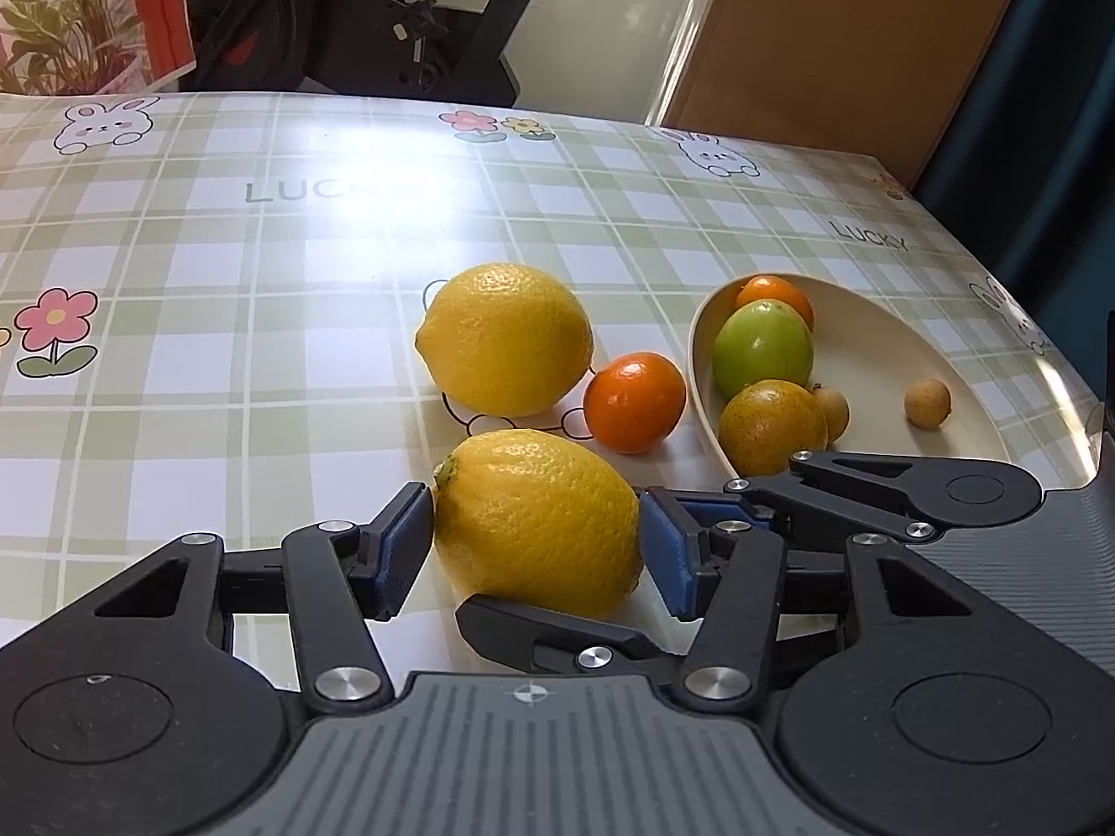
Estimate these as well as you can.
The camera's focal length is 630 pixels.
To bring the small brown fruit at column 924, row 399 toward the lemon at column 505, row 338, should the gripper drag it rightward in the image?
no
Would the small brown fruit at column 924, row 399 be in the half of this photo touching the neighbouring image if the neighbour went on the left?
no
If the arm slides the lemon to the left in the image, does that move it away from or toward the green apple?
away from
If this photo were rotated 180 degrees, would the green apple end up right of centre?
no
